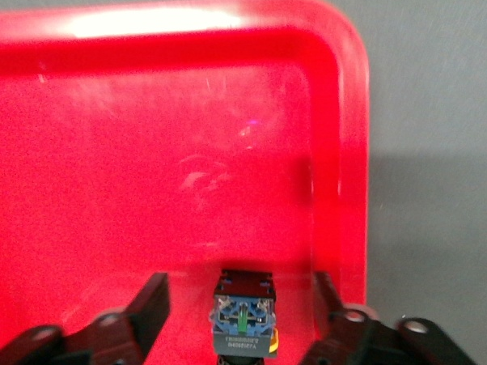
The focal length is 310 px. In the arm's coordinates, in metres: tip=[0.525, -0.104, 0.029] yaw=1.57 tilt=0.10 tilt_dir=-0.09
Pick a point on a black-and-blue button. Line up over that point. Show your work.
Black-and-blue button: pixel (244, 316)
Going straight down, the gripper lands at: (243, 282)
Offset right in the picture ≈ 0.001 m
Offset up in the picture ≈ -0.014 m
Picture right, in the arm's axes = (cos(yaw), sin(yaw)) = (cos(1.57), sin(1.57)) = (0.001, 1.000)
Picture up, in the arm's axes = (-sin(yaw), cos(yaw)) = (-1.000, 0.001)
Move = offset right × picture right + offset up × picture up = 0.001 × (0.001, 1.000) + (-0.014) × (-1.000, 0.001) = (0.014, 0.001) m
New position = tip + move = (0.525, -0.104) + (0.014, 0.001) = (0.539, -0.103) m
Distance to move = √(0.014² + 0.001²) = 0.014 m
Lined up before moving (within 0.02 m)? 0.014 < 0.02, so yes
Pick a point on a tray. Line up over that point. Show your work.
Tray: pixel (349, 144)
Going straight down, the gripper lands at: (243, 282)
Offset right in the picture ≈ 0.055 m
Offset up in the picture ≈ 0.079 m
Picture right, in the arm's axes = (cos(yaw), sin(yaw)) = (cos(1.57), sin(1.57)) = (0.001, 1.000)
Picture up, in the arm's axes = (-sin(yaw), cos(yaw)) = (-1.000, 0.001)
Move = offset right × picture right + offset up × picture up = 0.055 × (0.001, 1.000) + 0.079 × (-1.000, 0.001) = (-0.079, 0.055) m
New position = tip + move = (0.525, -0.104) + (-0.079, 0.055) = (0.446, -0.049) m
Distance to move = √((-0.079)² + 0.055²) = 0.096 m
Lined up before moving (within 0.02 m)? 0.096 ≥ 0.02, so no
